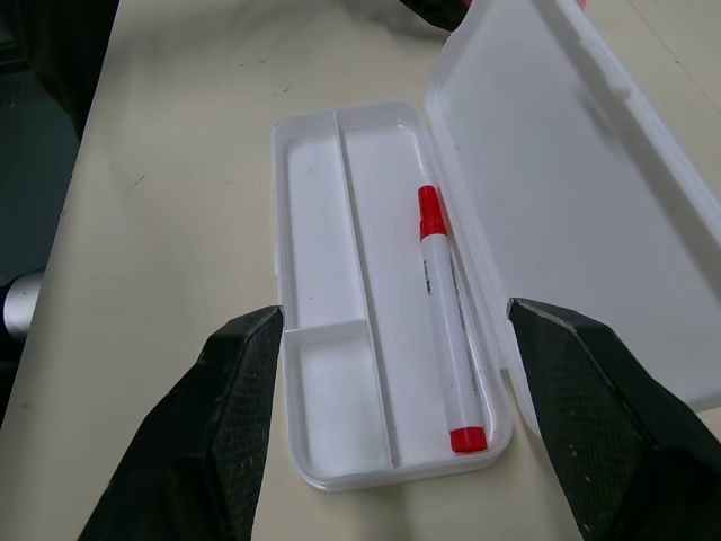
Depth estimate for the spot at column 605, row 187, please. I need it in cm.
Approximately 14.4 cm.
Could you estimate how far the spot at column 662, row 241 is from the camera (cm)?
Approximately 12.5 cm.
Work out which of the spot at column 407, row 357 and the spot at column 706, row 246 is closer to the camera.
The spot at column 706, row 246.
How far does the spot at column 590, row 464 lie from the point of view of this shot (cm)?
Approximately 7.0 cm.
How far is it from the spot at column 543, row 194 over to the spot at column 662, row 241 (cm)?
Approximately 5.2 cm.
